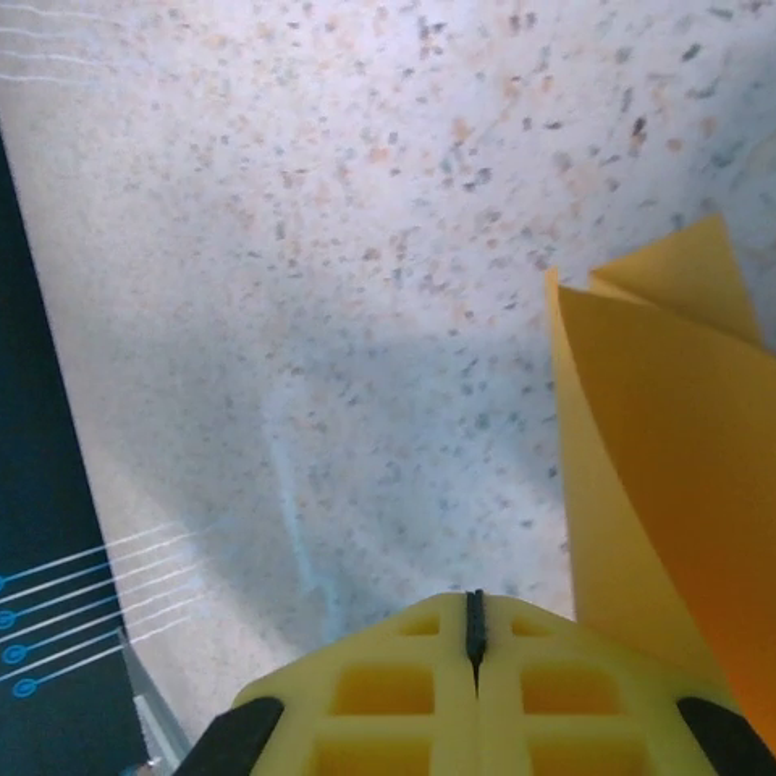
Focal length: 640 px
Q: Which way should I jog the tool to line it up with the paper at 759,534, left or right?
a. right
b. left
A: a.
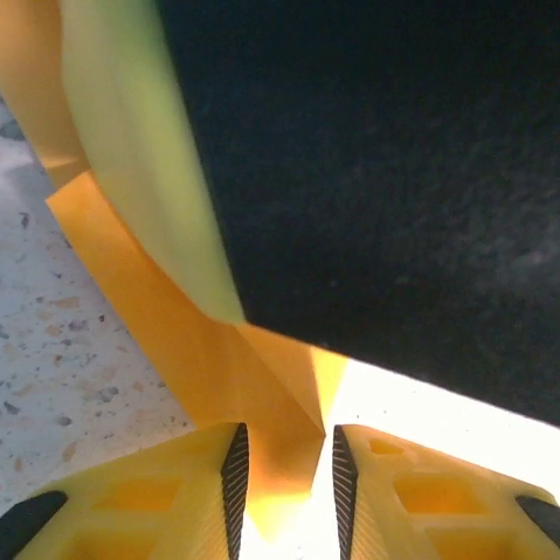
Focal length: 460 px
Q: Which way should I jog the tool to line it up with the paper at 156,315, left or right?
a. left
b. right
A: a.
